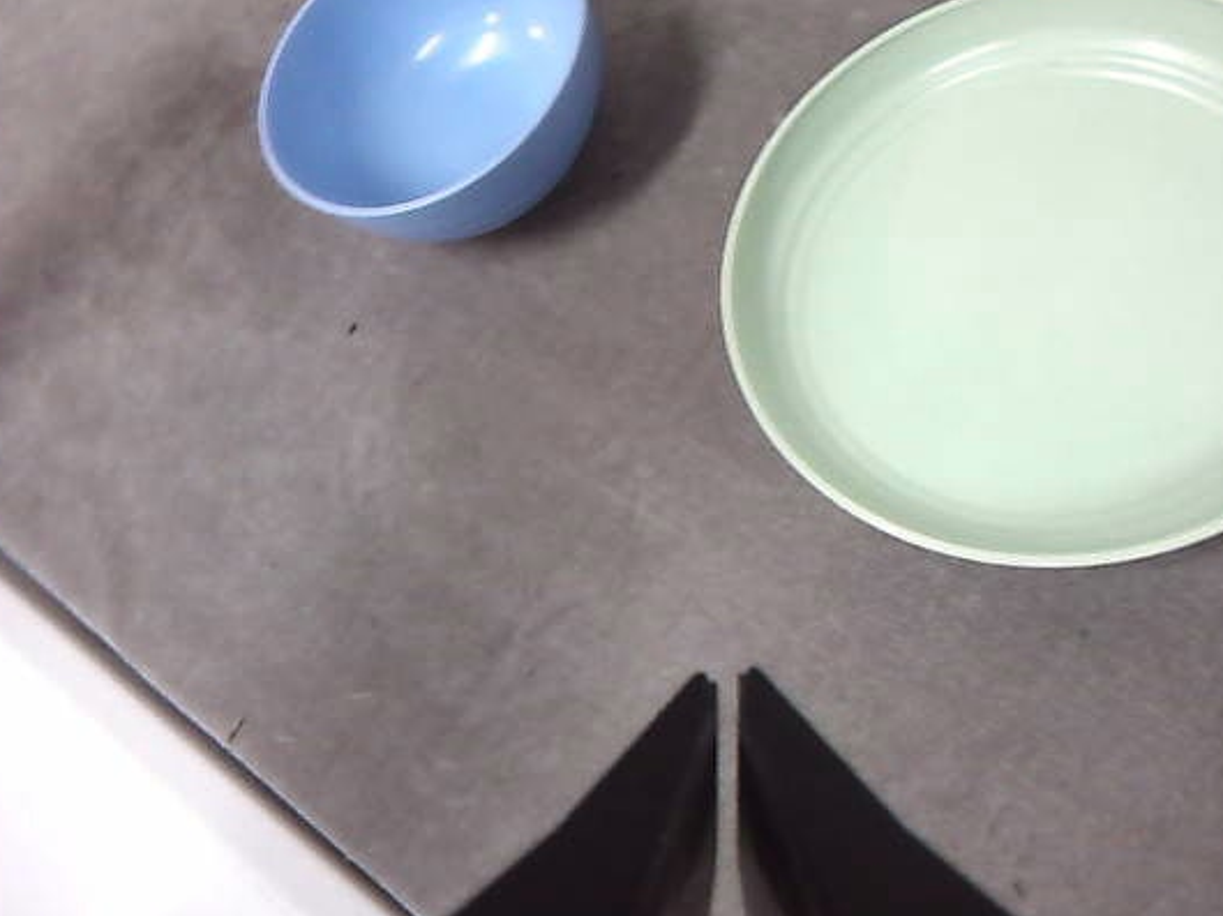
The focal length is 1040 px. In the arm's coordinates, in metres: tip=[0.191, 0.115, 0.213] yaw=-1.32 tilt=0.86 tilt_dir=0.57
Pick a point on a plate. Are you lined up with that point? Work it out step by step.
Plate: pixel (1074, 264)
Spot straight below the gripper: (957, 844)
Error right in the image ≈ 0.052 m
Error up in the image ≈ 0.172 m
Image right, in the arm's axes = (cos(yaw), sin(yaw)) = (cos(-1.32), sin(-1.32)) = (0.248, -0.969)
Image up, in the arm's axes = (-sin(yaw), cos(yaw)) = (0.969, 0.248)
Move = error right * image right + error up * image up = 0.052 * (0.248, -0.969) + 0.172 * (0.969, 0.248) = (0.180, -0.008) m
Goal = tip + move = (0.191, 0.115) + (0.180, -0.008) = (0.371, 0.107) m
Distance to move = sqrt(0.180^2 + (-0.008)^2) = 0.180 m
Lined up (within 0.02 m)? 0.180 >= 0.02, so no
